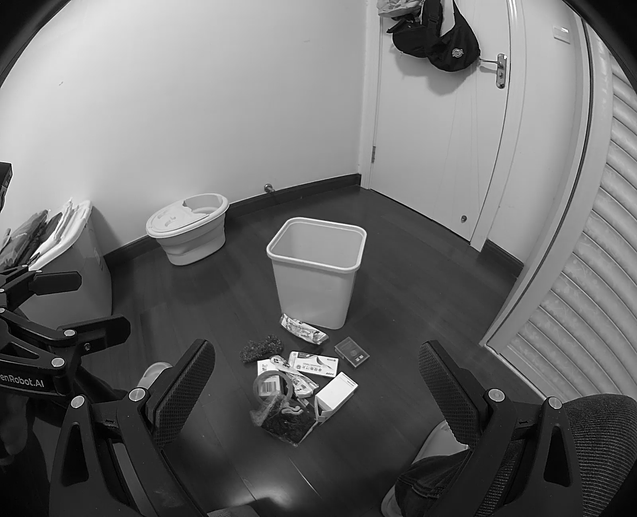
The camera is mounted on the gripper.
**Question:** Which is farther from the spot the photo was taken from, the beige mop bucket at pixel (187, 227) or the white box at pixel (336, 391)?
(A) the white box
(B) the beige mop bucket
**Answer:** B

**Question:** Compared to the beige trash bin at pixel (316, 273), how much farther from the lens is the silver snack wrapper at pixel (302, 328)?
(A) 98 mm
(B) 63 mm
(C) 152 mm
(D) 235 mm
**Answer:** A

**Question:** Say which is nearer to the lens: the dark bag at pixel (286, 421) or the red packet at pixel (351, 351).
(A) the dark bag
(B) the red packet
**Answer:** A

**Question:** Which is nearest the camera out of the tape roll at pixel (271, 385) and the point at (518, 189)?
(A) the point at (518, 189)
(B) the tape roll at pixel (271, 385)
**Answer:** B

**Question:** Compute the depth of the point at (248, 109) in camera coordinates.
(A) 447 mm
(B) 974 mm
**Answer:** B

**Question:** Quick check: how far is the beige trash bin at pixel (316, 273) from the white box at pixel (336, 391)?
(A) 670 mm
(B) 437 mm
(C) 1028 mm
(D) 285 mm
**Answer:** D

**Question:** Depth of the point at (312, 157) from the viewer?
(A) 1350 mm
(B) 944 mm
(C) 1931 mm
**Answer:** A

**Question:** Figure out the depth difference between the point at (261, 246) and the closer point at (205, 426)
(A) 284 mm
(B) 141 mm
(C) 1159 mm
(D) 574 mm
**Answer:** D

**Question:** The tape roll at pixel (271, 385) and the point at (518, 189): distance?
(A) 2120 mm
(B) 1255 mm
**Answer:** B

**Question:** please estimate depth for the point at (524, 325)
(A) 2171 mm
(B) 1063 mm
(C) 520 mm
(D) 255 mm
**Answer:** C

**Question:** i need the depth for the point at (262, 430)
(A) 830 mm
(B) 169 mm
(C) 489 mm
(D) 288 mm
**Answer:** C

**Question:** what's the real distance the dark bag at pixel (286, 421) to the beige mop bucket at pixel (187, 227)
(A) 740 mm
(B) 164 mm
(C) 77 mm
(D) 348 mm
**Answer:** A

